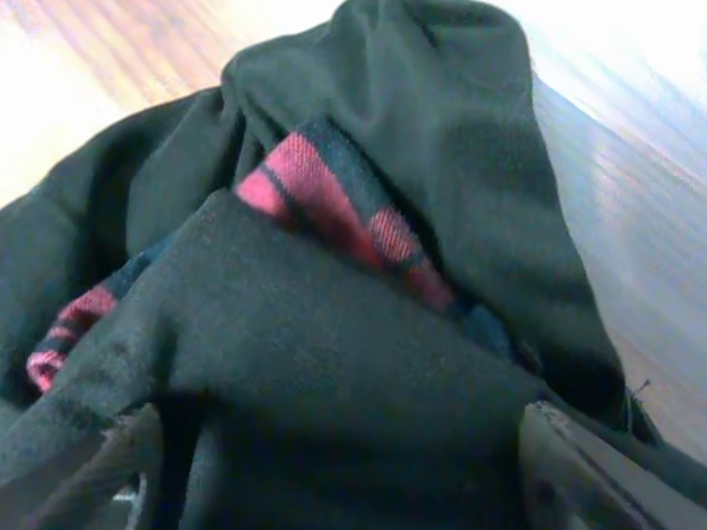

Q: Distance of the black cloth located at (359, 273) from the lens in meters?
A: It's about 0.10 m away.
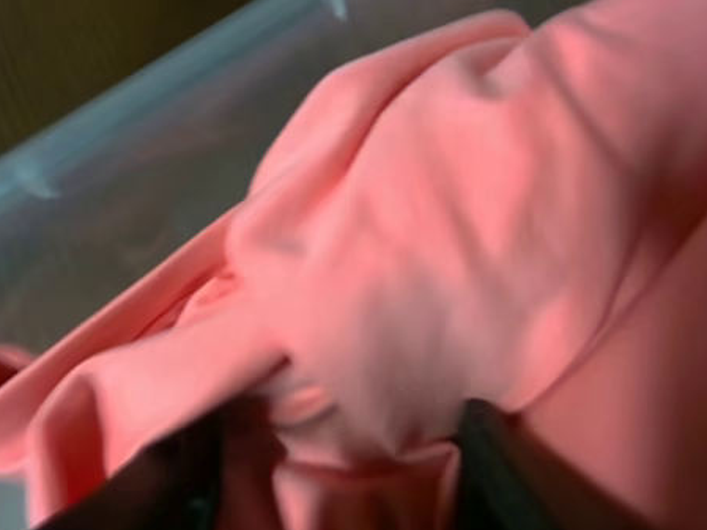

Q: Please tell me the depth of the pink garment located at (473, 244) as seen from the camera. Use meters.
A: About 0.09 m.
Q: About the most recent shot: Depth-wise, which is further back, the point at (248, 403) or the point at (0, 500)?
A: That would be the point at (0, 500).
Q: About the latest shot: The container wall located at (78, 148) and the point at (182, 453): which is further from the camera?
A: My answer is the container wall located at (78, 148).
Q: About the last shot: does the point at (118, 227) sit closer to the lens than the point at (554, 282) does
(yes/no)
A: No.
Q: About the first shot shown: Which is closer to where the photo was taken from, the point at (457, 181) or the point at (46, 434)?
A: Looks like the point at (46, 434).
